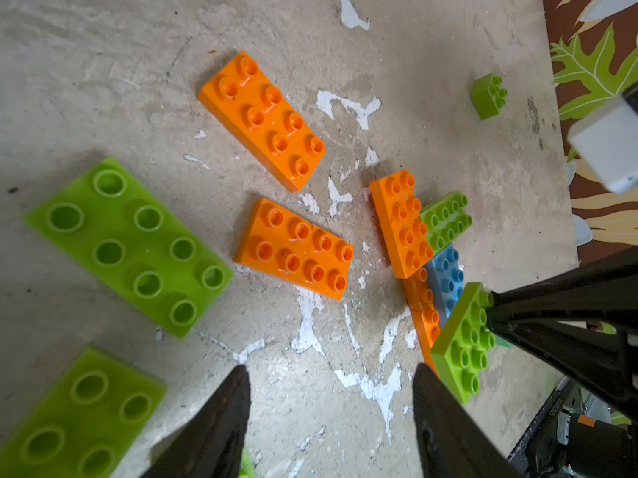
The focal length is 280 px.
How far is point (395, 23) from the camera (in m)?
0.238
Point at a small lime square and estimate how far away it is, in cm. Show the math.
Location: (489, 95)
Opposite edges: (480, 77), (498, 114)
Apparent size = √((498 - 480)² + (114 - 77)²) = 41 px
Real size ≈ 4.3 cm
Distance from the camera = focal length × real size / apparent size = 280 × 4.3 / 41 = 29.4 cm
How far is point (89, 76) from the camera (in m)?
0.109
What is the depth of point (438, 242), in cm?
21.4
